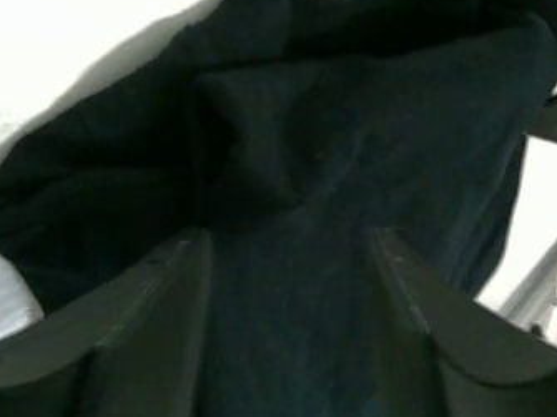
Q: Locate the bunched cloth with one point. Answer NOT_FOUND if you can't see it.
A: column 323, row 128
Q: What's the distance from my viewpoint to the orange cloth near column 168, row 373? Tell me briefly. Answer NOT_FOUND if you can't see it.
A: NOT_FOUND
